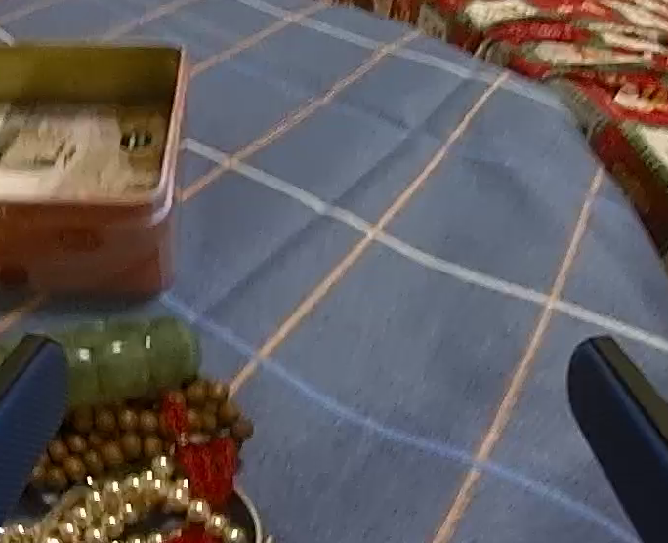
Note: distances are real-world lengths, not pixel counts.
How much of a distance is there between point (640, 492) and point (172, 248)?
0.646ft

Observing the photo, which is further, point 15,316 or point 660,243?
point 660,243

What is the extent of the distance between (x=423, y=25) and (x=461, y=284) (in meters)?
0.535

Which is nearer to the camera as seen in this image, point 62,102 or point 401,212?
point 401,212

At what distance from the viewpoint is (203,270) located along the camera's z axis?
10.07 inches

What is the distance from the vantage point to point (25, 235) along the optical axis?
8.26 inches

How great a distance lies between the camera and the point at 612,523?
0.173 metres

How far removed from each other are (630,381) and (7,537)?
170 mm

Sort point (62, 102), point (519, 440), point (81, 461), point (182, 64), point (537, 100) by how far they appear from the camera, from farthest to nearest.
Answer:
1. point (537, 100)
2. point (62, 102)
3. point (182, 64)
4. point (519, 440)
5. point (81, 461)

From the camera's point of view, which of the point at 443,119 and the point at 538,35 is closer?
the point at 443,119

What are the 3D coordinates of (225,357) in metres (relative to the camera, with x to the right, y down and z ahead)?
(-0.041, 0.033, 0.224)

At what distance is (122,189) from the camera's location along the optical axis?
0.283 meters

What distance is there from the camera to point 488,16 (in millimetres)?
578

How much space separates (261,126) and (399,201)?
99 mm

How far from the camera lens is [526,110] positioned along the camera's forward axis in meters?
0.370

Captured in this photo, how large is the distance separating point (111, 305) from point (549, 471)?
7.00 inches

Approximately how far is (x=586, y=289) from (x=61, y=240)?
225mm

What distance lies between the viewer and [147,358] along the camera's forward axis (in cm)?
17.6

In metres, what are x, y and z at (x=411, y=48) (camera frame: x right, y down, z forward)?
(0.061, -0.170, 0.436)

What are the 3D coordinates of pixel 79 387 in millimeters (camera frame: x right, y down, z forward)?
(-75, 37, 166)

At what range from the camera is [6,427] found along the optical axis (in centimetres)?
8.3

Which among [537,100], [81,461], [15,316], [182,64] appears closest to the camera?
[81,461]

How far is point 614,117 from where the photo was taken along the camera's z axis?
1.391 ft
